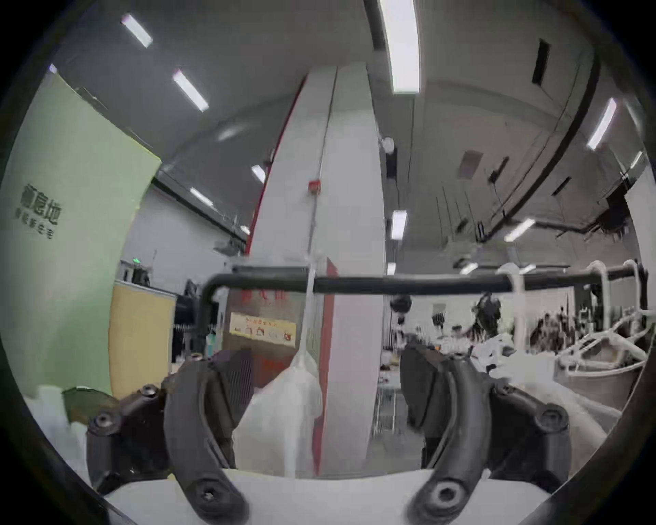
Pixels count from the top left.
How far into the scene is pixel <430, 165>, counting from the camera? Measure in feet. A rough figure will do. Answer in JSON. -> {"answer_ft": 11}
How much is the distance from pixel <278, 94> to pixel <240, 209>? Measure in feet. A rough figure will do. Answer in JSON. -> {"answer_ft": 13}
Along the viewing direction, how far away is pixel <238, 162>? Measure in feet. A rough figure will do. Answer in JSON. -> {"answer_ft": 13}
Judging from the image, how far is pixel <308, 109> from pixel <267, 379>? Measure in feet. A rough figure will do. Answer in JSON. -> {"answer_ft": 9}
